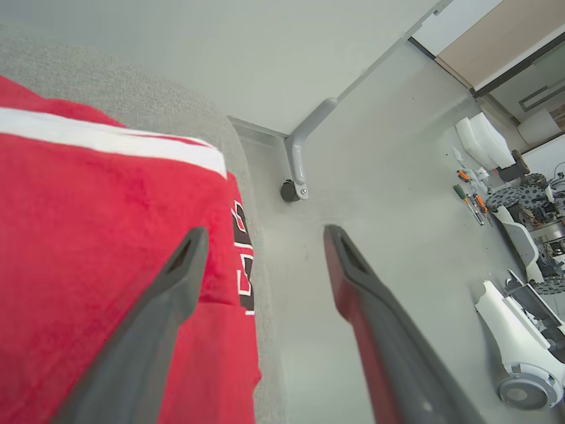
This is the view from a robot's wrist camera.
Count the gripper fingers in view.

Two

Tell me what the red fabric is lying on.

The red fabric is on a grey, textured surface.

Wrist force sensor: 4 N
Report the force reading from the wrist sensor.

4 N

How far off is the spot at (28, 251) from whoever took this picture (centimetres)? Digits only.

12.2

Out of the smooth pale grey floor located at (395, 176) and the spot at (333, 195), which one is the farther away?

smooth pale grey floor located at (395, 176)

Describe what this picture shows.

A gripper's two dark fingers are over a red cloth item with a white stripe on a grey surface, with a pale floor, scattered tools and white and black equipment beyond.

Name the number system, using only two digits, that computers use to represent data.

Binary

